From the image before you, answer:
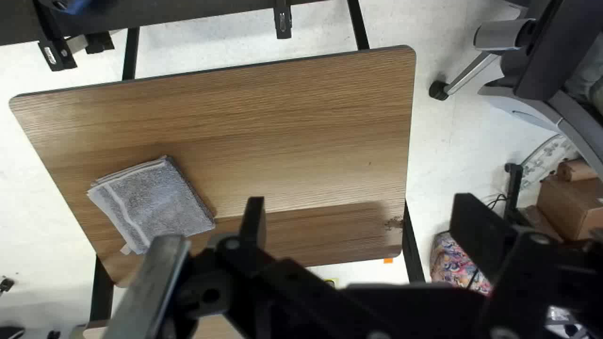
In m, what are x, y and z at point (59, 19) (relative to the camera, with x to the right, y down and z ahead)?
(-0.334, -0.209, 0.475)

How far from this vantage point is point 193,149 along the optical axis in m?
0.58

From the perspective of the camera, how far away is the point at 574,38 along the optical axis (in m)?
0.67

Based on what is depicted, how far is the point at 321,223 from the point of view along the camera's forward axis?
672 millimetres

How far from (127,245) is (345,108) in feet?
1.63

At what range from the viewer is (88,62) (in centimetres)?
112.4

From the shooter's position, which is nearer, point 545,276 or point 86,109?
point 545,276

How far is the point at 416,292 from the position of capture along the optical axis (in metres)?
0.09

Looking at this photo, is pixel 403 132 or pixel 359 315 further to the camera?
pixel 403 132

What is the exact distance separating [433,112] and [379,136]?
81.1 cm

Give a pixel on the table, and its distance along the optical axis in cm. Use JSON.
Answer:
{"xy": [283, 126], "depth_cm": 55.9}

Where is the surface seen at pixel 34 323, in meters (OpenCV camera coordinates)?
(-1.446, 0.821, 1.859)

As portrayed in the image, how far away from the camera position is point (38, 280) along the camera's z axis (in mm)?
1670

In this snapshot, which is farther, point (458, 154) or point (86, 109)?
point (458, 154)

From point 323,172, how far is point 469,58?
2.848ft

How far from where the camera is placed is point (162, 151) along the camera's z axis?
578mm

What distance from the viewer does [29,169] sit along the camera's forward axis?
1.33 metres

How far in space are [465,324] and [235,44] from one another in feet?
3.82
